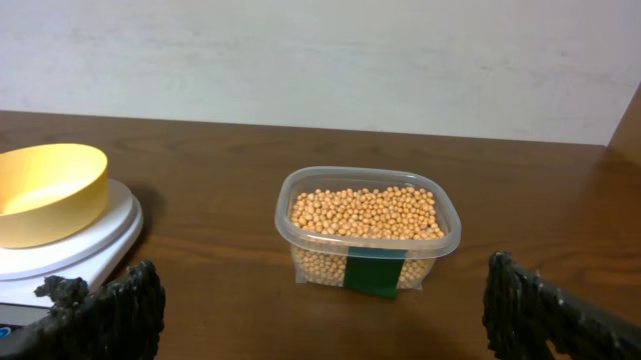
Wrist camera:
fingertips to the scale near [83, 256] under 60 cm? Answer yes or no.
yes

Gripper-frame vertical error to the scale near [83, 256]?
down by 10.7 cm

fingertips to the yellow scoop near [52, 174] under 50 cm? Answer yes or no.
yes

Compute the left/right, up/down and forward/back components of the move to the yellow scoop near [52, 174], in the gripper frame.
left by 27.3 cm, down by 6.2 cm, forward by 22.7 cm

